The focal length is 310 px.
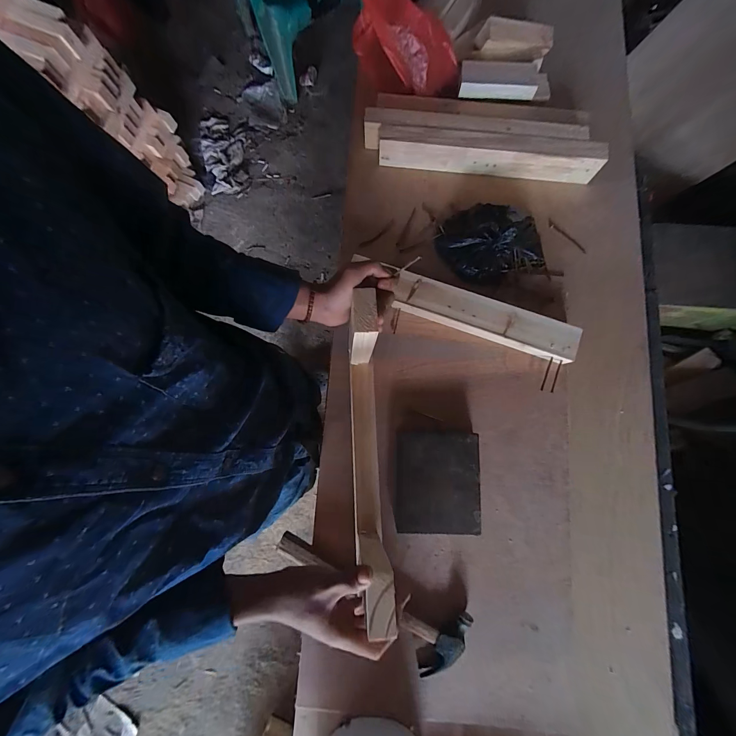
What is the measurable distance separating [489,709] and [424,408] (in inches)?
18.44

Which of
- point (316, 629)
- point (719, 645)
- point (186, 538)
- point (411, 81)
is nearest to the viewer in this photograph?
point (186, 538)

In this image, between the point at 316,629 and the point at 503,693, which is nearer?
the point at 316,629

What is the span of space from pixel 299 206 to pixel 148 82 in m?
0.907

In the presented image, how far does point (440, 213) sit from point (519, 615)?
73.0cm

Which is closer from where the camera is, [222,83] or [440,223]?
[440,223]

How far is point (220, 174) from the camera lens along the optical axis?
1412 mm

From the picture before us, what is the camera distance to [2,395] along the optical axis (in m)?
0.139

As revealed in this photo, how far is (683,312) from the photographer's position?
1.098 meters

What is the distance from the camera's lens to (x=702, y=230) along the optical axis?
1118 millimetres

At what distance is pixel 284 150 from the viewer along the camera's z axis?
1.462 metres

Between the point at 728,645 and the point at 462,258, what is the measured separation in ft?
5.135

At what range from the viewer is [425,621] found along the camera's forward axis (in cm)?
49.0

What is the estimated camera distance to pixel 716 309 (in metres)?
1.078

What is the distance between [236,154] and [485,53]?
1241mm

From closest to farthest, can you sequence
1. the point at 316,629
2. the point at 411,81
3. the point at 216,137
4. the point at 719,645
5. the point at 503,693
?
the point at 316,629 < the point at 503,693 < the point at 411,81 < the point at 719,645 < the point at 216,137

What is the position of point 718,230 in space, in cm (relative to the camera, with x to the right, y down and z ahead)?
(122.3, -47.9, 109.3)

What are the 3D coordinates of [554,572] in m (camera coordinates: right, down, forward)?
(0.310, 0.339, 0.520)

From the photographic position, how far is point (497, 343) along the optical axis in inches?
22.82

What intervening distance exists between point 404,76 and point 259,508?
0.815 m

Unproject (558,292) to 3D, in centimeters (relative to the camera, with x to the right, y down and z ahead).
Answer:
(36.1, -14.3, 59.6)

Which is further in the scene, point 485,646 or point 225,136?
point 225,136

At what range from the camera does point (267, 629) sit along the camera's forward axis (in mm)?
1179
